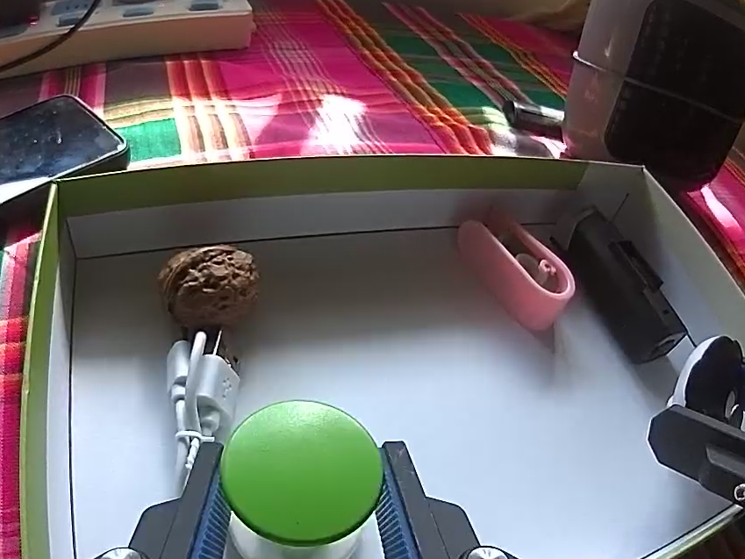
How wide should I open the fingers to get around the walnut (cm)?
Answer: 2.8 centimeters.
